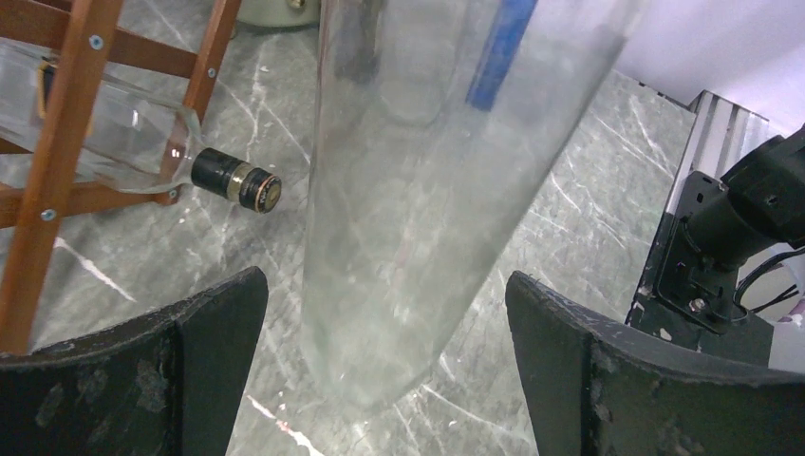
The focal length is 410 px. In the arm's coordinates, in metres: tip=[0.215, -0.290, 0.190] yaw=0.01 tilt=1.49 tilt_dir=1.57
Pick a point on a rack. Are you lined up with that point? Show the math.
Rack: pixel (71, 26)
Spot straight below the gripper: (351, 393)
Offset right in the image: about -0.170 m
Offset up in the image: about 0.137 m
Image right, in the arm's axes = (cos(yaw), sin(yaw)) = (cos(0.01), sin(0.01)) = (1.000, 0.010)
Image up, in the arm's axes = (-sin(yaw), cos(yaw)) = (-0.010, 1.000)
Move = offset right * image right + offset up * image up = -0.170 * (1.000, 0.010) + 0.137 * (-0.010, 1.000) = (-0.171, 0.135) m
Goal = tip + move = (0.215, -0.290) + (-0.171, 0.135) = (0.044, -0.155) m
Distance to move = sqrt((-0.171)^2 + 0.135^2) = 0.218 m
Lined up (within 0.02 m)? 0.218 >= 0.02, so no
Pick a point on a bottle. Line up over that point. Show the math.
Bottle: pixel (146, 156)
Spot straight below the gripper: (351, 393)
Offset right in the image: about -0.154 m
Offset up in the image: about 0.124 m
Image right, in the arm's axes = (cos(yaw), sin(yaw)) = (cos(0.01), sin(0.01)) = (1.000, 0.010)
Image up, in the arm's axes = (-sin(yaw), cos(yaw)) = (-0.010, 1.000)
Move = offset right * image right + offset up * image up = -0.154 * (1.000, 0.010) + 0.124 * (-0.010, 1.000) = (-0.155, 0.122) m
Goal = tip + move = (0.215, -0.290) + (-0.155, 0.122) = (0.060, -0.168) m
Distance to move = sqrt((-0.155)^2 + 0.122^2) = 0.197 m
Already lined up (within 0.02 m)? 0.197 >= 0.02, so no
